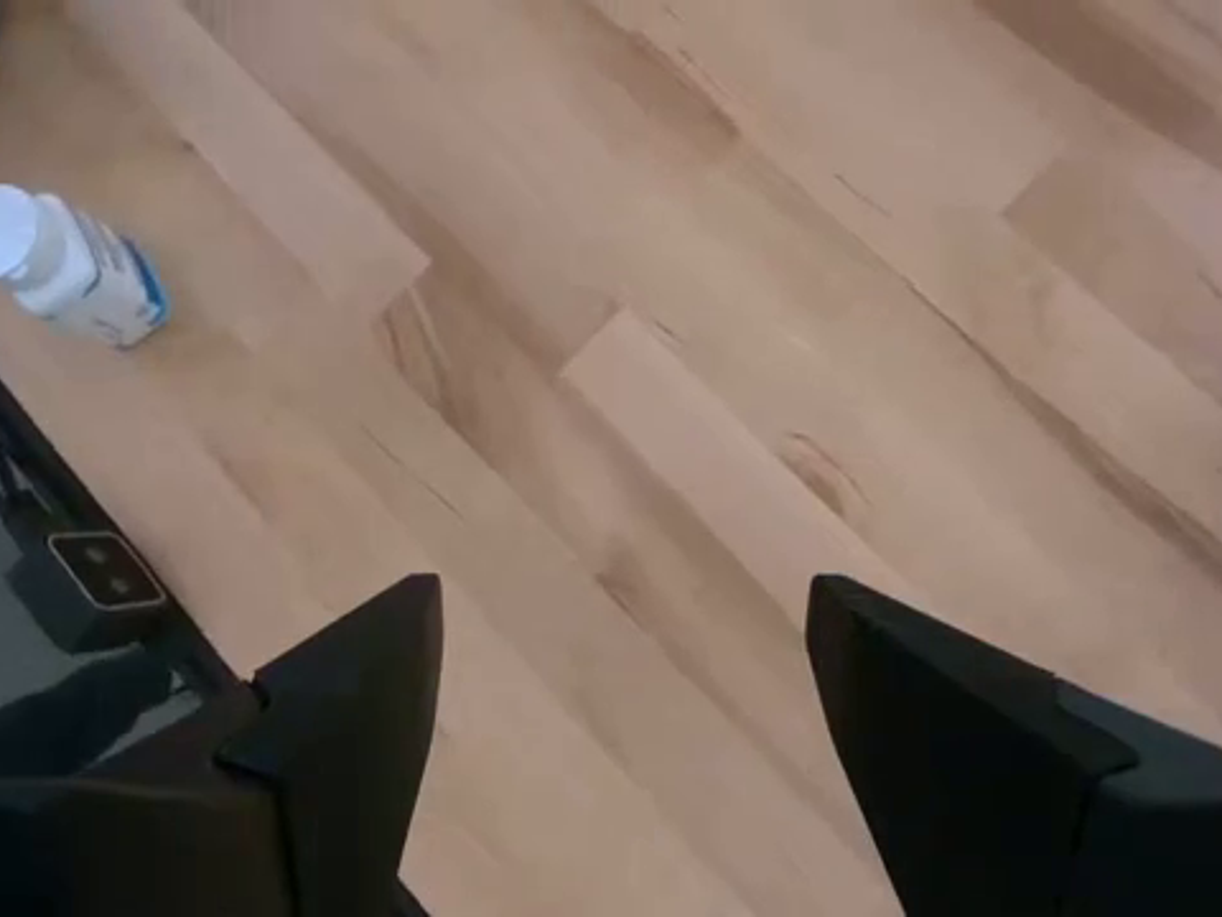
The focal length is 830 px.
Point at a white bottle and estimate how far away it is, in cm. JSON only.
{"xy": [34, 245], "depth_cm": 32.4}
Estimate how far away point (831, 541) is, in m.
0.34
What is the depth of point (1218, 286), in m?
0.33
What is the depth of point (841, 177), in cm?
36.2
